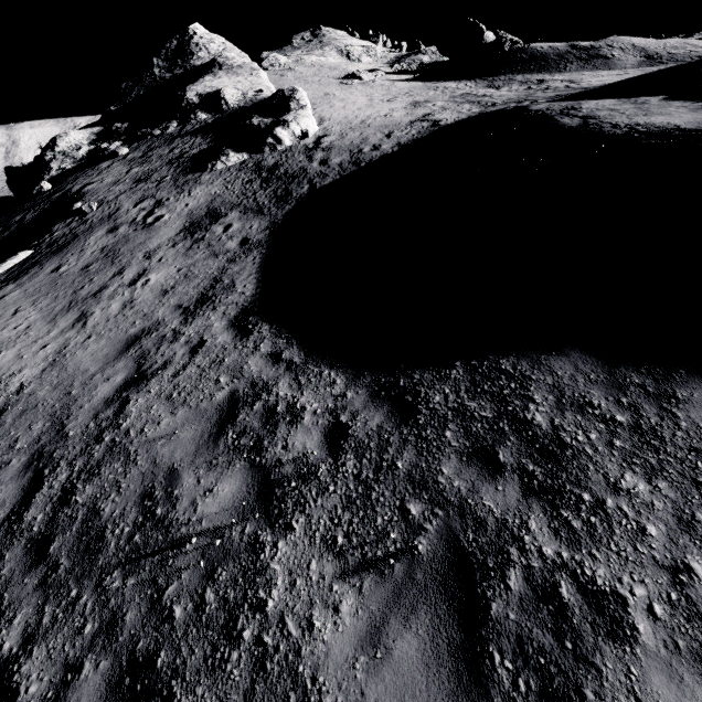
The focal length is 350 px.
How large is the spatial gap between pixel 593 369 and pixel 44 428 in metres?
9.06

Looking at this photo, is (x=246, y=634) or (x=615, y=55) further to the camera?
(x=615, y=55)

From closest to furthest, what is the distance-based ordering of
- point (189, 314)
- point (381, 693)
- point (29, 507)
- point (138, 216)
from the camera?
point (381, 693), point (29, 507), point (189, 314), point (138, 216)

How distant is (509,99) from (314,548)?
90.4 feet

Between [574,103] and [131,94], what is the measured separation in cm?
4766

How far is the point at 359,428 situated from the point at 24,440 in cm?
613

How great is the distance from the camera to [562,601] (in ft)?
10.1

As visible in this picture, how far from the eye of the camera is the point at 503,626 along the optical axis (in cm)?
304

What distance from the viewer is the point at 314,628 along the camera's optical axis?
10.9 ft

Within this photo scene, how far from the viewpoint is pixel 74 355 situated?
8.21 metres

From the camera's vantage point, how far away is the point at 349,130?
20568 millimetres

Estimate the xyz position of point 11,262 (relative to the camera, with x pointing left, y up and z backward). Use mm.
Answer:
(14411, 3765, -15035)

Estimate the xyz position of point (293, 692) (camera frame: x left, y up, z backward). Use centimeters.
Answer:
(50, -295, -305)

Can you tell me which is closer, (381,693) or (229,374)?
(381,693)

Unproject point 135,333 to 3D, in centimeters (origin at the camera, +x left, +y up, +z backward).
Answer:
(515, 40, -844)

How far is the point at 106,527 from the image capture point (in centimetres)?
468

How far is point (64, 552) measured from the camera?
15.0 feet

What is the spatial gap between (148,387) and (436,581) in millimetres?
5878

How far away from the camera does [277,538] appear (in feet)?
13.3

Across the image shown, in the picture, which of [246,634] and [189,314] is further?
[189,314]

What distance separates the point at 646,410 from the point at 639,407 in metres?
0.06

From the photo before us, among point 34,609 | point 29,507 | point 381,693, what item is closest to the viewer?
point 381,693

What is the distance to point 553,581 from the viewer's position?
10.5 feet
